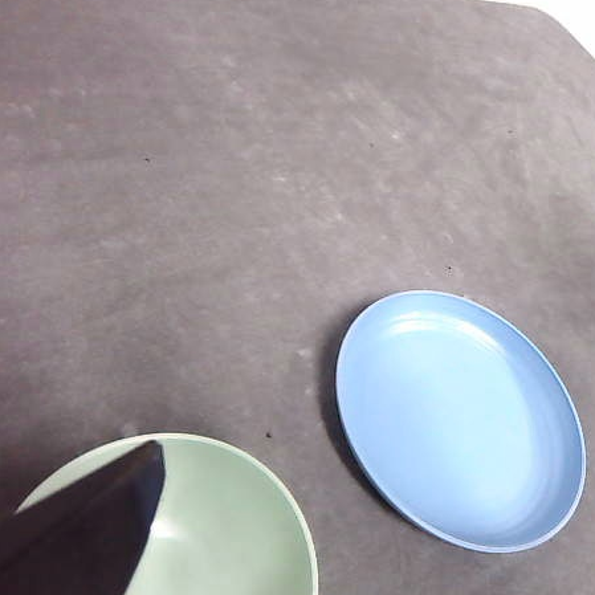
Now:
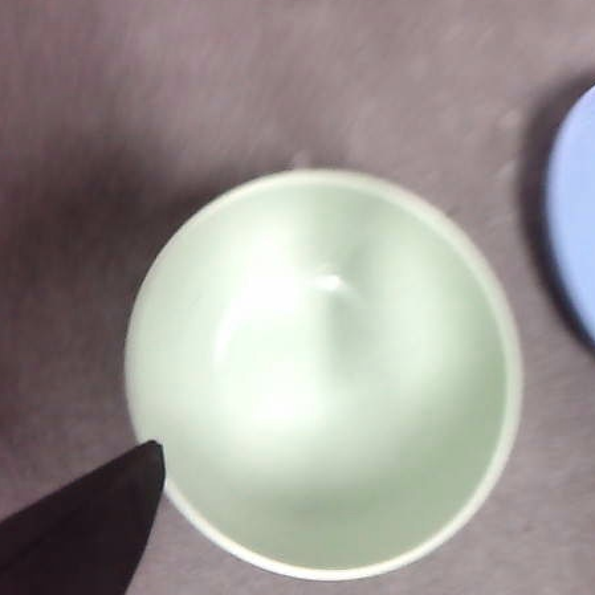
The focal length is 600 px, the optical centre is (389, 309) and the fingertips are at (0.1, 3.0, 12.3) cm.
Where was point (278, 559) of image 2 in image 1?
out of view
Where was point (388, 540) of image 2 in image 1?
out of view
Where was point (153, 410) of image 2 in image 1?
out of view
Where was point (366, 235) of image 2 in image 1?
[186, 475]
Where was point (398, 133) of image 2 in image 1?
[211, 385]
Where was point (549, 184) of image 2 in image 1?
[339, 395]
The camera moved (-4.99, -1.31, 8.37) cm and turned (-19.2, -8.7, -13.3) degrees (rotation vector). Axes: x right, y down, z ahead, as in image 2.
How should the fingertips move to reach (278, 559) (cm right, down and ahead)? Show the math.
In image 1: out of view, so can't triangulate
Depth by eye ≈ 18.9 cm
Right of the camera = (x - centre x) · depth / focal length = (278 - 389) · 18.9 / 600 = -3.5 cm
Down from the camera = (y - centre y) · depth / focal length = (559 - 309) · 18.9 / 600 = 7.9 cm
Offset = (right, down, depth) - fingertips = (-3.5, 7.9, 18.9) - (0.1, 3.0, 12.3) = (-3.6, 4.9, 6.6) cm
Between the fingers? no
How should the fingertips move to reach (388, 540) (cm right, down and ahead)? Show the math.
In image 1: out of view, so can't triangulate
Depth by eye ≈ 20.8 cm
Right of the camera = (x - centre x) · depth / focal length = (388 - 389) · 20.8 / 600 = 0.0 cm
Down from the camera = (y - centre y) · depth / focal length = (540 - 309) · 20.8 / 600 = 8.0 cm
Offset = (right, down, depth) - fingertips = (0.0, 8.0, 20.8) - (0.1, 3.0, 12.3) = (-0.1, 5.0, 8.5) cm
Between the fingers? no
